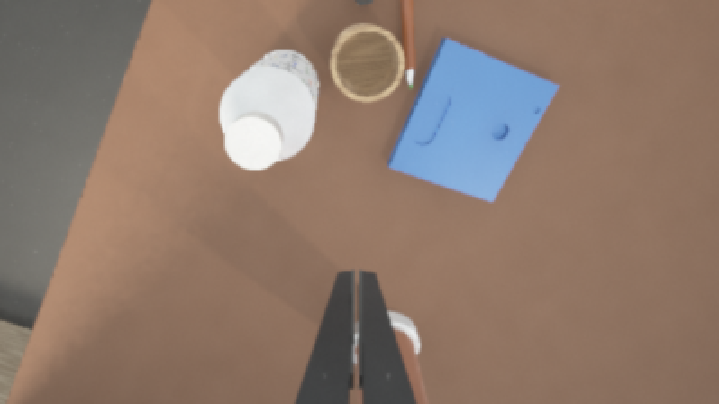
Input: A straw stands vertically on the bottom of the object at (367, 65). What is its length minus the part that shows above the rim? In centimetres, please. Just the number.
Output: 4
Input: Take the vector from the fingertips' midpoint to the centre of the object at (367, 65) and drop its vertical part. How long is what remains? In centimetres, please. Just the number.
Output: 5
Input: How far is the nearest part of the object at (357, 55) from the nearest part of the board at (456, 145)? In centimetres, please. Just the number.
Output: 3
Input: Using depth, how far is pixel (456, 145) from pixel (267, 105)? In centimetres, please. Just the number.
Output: 22
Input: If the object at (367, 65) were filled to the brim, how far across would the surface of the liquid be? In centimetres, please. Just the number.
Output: 5
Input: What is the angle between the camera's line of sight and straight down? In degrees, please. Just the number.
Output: 28
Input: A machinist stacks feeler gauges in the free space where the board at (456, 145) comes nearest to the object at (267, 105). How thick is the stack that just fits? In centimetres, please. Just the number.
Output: 9
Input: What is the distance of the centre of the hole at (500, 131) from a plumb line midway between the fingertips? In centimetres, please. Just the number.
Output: 16
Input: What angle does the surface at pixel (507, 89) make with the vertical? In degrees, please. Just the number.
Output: 90
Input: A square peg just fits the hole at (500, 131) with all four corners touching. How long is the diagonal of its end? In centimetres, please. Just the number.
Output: 2
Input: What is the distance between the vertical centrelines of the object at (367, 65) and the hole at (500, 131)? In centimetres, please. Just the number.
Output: 15
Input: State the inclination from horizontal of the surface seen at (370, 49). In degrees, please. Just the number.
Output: 0
